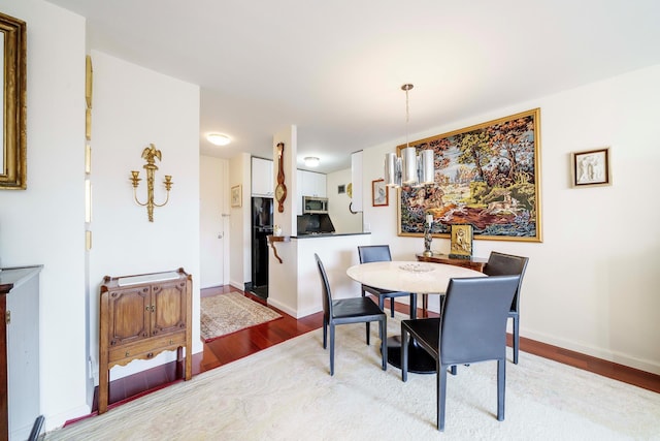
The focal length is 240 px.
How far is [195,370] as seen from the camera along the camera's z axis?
197 cm

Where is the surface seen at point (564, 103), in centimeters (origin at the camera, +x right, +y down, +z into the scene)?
(225, -112, 230)

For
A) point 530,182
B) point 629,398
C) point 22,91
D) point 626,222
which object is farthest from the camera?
point 530,182

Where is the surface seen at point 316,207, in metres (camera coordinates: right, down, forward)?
(-0.32, -0.31, 5.55)

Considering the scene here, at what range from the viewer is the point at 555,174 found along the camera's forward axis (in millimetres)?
2365

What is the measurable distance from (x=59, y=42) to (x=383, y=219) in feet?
11.8

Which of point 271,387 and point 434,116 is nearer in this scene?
point 271,387

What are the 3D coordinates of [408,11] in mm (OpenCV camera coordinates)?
(466, -1231, 1420)

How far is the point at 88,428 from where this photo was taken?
140 centimetres

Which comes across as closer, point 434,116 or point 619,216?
point 619,216

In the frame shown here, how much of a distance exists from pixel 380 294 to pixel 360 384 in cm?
88

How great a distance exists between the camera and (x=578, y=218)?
2.25 m

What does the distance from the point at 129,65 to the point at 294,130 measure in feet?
5.48

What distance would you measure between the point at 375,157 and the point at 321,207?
2.09 metres

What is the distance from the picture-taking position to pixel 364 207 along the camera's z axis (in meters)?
4.15

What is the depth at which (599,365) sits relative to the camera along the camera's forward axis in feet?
6.68

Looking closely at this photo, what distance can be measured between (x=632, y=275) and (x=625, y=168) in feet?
2.95

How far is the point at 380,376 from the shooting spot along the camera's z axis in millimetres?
1882

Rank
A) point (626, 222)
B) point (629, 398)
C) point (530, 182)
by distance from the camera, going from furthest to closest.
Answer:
1. point (530, 182)
2. point (626, 222)
3. point (629, 398)

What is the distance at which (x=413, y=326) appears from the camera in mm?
1778

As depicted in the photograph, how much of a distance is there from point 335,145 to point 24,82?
10.5ft

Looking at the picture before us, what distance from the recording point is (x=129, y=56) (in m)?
1.84

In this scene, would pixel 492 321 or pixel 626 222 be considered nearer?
pixel 492 321
